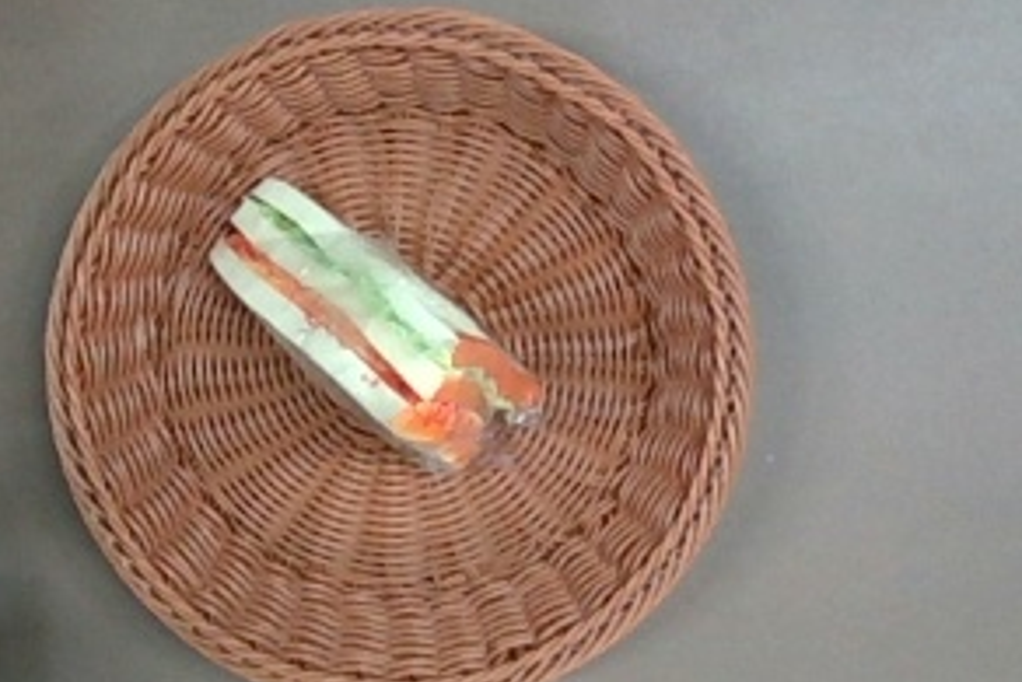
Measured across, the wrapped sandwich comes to 0.05 m.
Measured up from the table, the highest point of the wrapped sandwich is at 0.13 m.
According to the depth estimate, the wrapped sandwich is 0.50 m from the camera.
